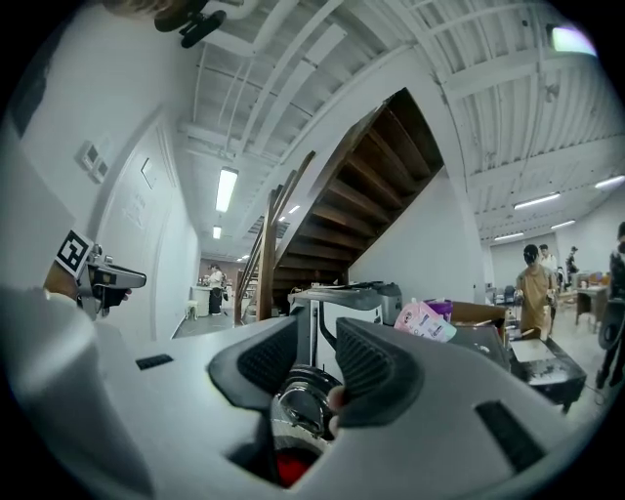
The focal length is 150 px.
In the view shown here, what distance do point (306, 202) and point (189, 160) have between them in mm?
1928

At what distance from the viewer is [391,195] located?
1.559 meters

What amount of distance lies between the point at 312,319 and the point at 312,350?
216 mm

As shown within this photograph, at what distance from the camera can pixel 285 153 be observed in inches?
56.71

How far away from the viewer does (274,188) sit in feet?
6.572

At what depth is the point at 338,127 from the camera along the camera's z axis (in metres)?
1.034

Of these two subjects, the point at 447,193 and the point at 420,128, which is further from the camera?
the point at 447,193

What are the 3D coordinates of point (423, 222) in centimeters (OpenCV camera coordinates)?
(137.5, -32.8, 163.4)

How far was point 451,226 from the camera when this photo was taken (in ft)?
4.539

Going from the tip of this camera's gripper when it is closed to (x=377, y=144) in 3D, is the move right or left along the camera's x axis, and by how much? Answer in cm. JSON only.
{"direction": "right", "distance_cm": 52.5}

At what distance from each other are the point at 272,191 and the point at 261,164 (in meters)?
0.419

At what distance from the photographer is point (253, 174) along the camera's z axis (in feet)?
6.549

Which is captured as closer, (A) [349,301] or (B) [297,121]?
(A) [349,301]

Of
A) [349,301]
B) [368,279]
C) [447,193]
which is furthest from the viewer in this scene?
[368,279]

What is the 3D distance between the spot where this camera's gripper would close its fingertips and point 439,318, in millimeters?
749

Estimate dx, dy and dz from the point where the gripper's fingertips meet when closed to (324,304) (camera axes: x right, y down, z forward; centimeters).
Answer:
(6.3, 32.3, 83.2)

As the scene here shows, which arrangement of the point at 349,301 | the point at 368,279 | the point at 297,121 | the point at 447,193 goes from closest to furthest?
the point at 349,301 → the point at 297,121 → the point at 447,193 → the point at 368,279

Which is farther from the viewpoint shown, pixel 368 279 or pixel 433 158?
pixel 368 279

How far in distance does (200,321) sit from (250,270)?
7.137ft

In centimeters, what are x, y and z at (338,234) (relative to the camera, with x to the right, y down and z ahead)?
(28.5, -16.5, 187.7)

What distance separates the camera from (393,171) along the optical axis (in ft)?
4.438

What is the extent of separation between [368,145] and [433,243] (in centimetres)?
136.0

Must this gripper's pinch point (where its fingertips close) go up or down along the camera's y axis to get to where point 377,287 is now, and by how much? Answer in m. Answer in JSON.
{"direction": "down", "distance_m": 0.370}

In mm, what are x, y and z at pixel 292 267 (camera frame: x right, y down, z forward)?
(-317, 259, 1929)

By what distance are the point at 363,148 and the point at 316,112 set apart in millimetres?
575

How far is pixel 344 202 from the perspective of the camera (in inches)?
58.80

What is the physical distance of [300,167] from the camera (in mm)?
1457
